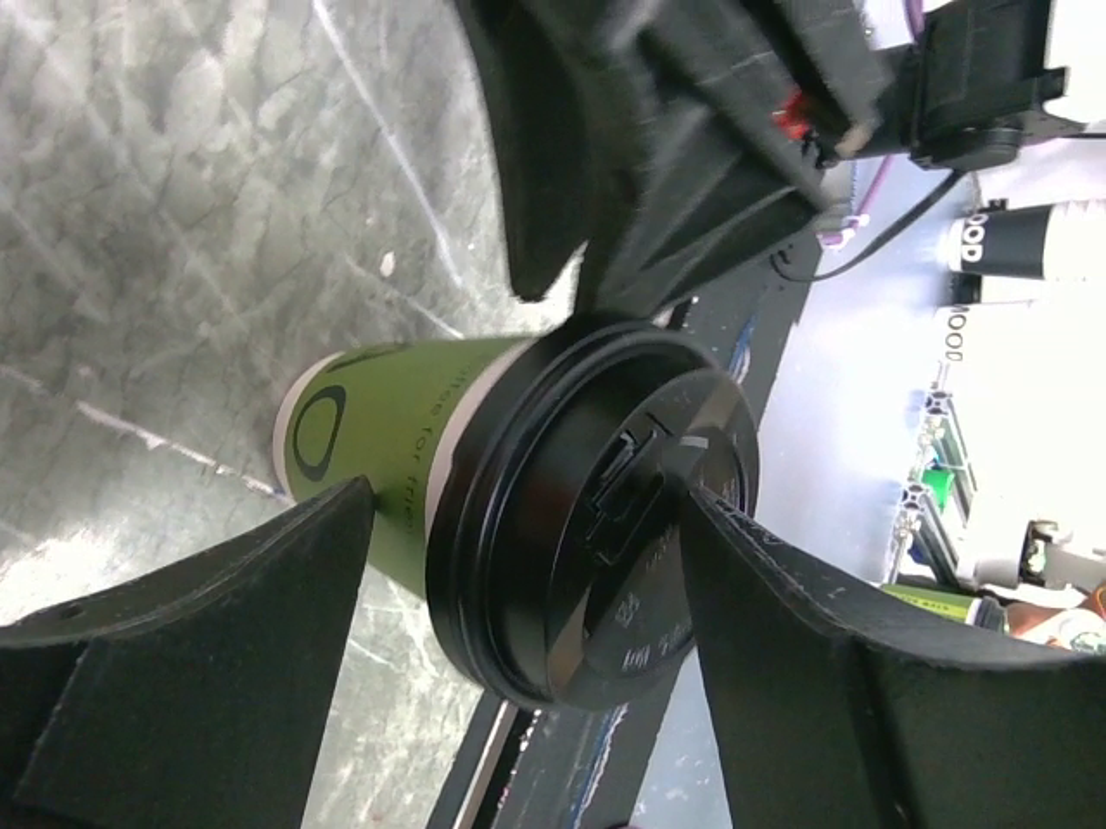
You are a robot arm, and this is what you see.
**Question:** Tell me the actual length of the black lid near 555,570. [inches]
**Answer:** 3.2 in

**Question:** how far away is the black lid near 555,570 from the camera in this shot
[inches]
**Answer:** 4.7 in

